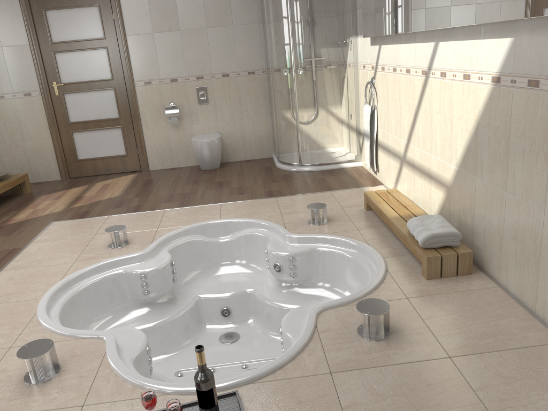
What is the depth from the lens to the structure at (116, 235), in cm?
351.3
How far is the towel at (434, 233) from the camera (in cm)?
278.2
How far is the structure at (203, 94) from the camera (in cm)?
562.6
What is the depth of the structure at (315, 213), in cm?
359.3
